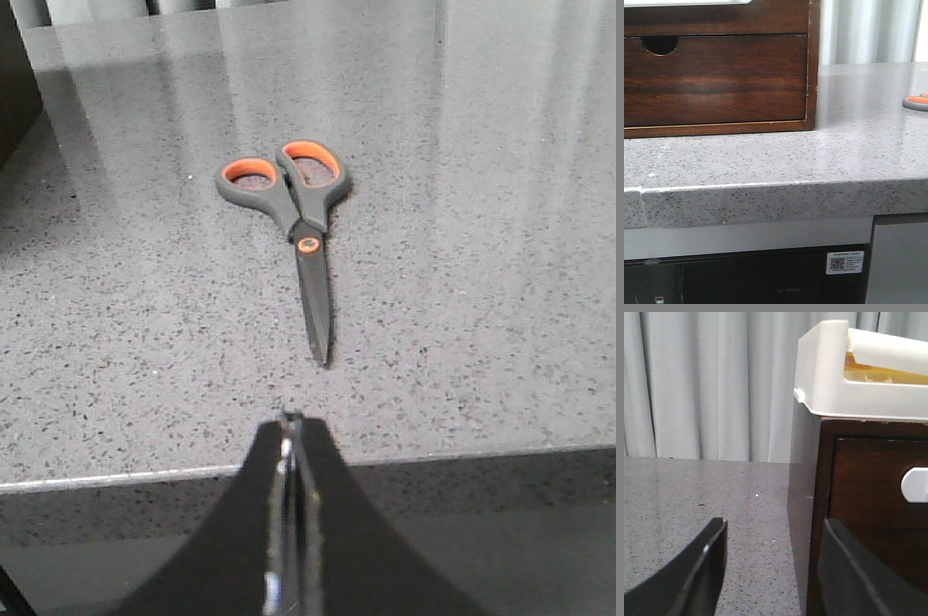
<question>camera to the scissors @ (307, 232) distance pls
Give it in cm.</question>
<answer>In camera coordinates, the scissors @ (307, 232) has a depth of 33.6 centimetres.</answer>
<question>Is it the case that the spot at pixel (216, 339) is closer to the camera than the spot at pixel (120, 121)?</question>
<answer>Yes</answer>
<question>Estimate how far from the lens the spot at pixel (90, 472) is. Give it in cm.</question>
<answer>From the lens, the spot at pixel (90, 472) is about 23.5 centimetres away.</answer>
